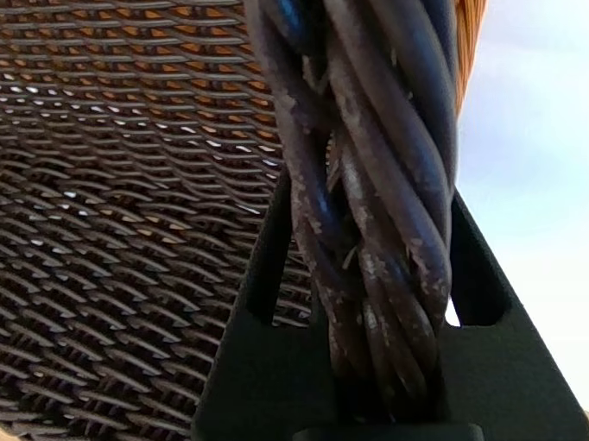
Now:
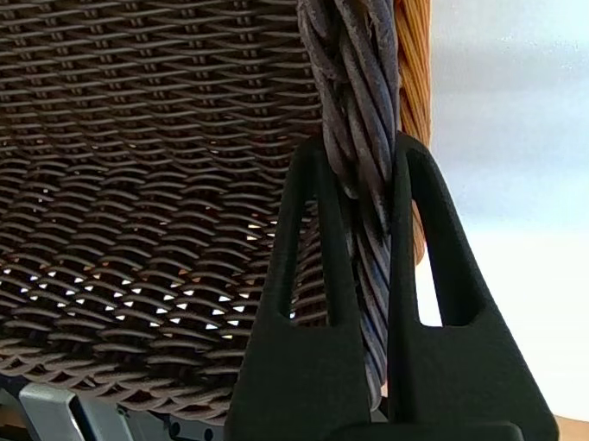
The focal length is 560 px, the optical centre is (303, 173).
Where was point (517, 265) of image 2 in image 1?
[540, 244]
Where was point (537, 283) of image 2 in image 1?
[554, 268]
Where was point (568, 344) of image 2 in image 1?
[565, 341]
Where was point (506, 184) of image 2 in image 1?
[554, 155]
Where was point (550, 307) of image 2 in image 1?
[559, 297]
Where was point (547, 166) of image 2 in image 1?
out of view
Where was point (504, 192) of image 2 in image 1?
[550, 163]
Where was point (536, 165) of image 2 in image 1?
out of view
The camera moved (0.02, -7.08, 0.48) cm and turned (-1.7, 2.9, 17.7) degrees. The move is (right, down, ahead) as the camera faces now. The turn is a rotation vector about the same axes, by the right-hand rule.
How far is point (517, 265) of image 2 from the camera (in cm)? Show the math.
In image 1: (540, 244)
Lens distortion: small
Without the rotation = (540, 244) rotated by (1.7, -2.9, -17.7) degrees = (515, 157)
Parallax in y = 157 − 265 = -108 px
Pixels from centre = 157 − 173 = -16 px
Depth = (focal length × move down − pixels from centre × move ahead) / parallax = (560 × (-7.08) − (-16) × 0.48) / (-108) = (-3964.8 − (-7.68)) / (-108) = -3957.12 / (-108) = 36.6 cm
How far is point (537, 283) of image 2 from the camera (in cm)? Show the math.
In image 1: (554, 268)
Lens distortion: small
Without the rotation = (554, 268) rotated by (1.7, -2.9, -17.7) degrees = (534, 175)
Parallax in y = 175 − 283 = -108 px
Pixels from centre = 175 − 173 = 2 px
Depth = (focal length × move down − pixels from centre × move ahead) / parallax = (560 × (-7.08) − 2 × 0.48) / (-108) = (-3964.8 − 0.96) / (-108) = -3965.76 / (-108) = 36.7 cm
